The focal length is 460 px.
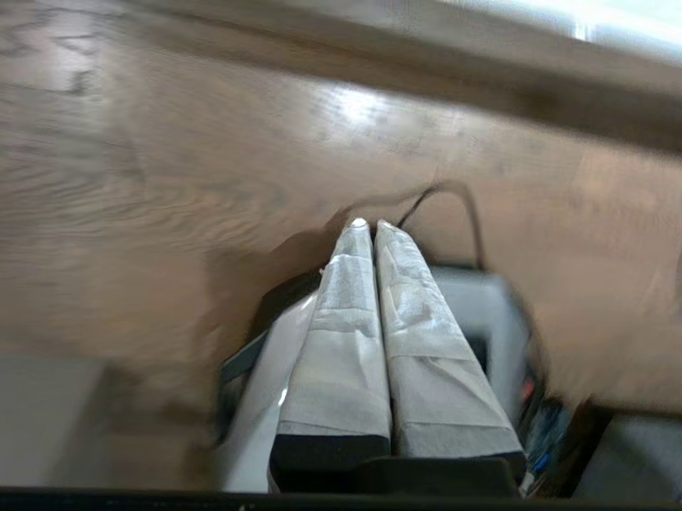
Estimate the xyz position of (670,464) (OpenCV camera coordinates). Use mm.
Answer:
(677, 431, 948)

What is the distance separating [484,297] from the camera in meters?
0.729

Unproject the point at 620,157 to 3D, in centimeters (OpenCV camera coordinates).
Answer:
(57.9, -20.2, 96.6)

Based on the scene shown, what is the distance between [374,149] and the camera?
86.7cm

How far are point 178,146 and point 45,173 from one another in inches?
8.93

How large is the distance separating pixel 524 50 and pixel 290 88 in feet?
1.429

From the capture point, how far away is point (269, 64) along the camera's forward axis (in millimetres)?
781

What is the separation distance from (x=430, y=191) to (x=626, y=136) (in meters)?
0.426

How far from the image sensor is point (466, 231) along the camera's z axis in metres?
0.960

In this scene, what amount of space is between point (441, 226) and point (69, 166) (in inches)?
27.37

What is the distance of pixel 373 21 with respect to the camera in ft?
2.595

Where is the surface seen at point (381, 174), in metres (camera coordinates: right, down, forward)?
(0.078, -0.154, 0.886)

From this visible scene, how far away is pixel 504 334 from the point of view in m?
0.761

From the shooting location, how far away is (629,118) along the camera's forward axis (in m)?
0.940

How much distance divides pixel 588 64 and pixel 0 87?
40.51 inches

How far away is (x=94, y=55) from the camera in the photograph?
72.8cm

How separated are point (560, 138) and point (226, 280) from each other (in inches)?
28.39

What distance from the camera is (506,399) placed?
2.552 feet
